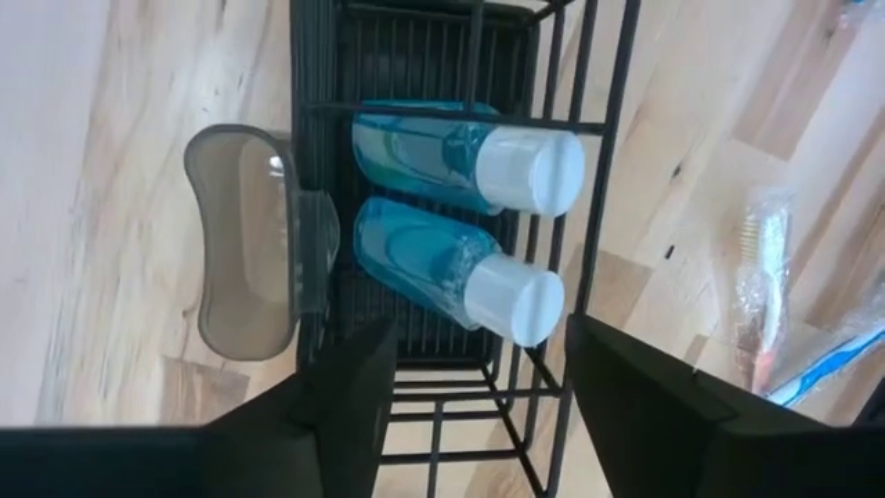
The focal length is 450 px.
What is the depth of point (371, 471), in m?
0.08
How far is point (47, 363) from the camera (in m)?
0.20
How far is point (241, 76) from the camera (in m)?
0.18
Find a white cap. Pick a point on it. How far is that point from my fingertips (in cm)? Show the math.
Where the fingertips would meet: pixel (487, 331), depth ≈ 11.0 cm
White cap: pixel (515, 292), depth ≈ 12.3 cm
Ahead = object depth − fingertip depth = 12.3 − 11.0 = 1.3 cm
Right of the fingertips ≈ 0.9 cm
Down from the fingertips ≈ -0.8 cm
Total distance = √(ahead² + right² + down²) = √(1.3² + 0.9² + (-0.8)²) = 1.8 cm
